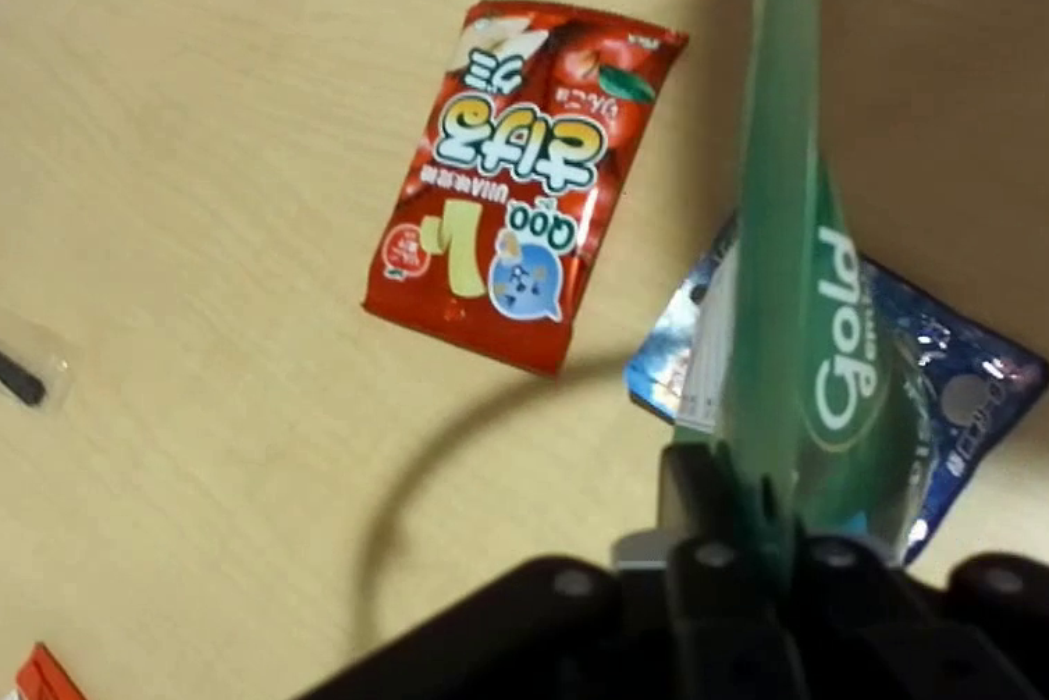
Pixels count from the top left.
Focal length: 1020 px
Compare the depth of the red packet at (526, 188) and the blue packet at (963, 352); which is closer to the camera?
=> blue packet
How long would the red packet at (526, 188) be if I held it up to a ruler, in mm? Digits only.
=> 148
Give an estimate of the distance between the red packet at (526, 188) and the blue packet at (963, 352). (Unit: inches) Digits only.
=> 7
